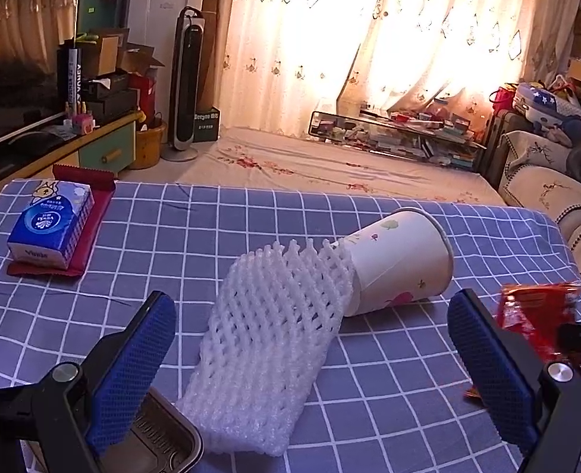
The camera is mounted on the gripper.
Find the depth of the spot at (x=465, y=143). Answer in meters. 2.313 m
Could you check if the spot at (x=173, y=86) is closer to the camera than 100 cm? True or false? False
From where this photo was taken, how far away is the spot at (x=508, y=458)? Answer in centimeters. 16.1 cm
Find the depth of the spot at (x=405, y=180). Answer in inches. 78.7 in
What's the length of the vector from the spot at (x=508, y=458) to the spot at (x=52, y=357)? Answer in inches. 11.1 in
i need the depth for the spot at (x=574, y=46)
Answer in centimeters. 198.2 cm
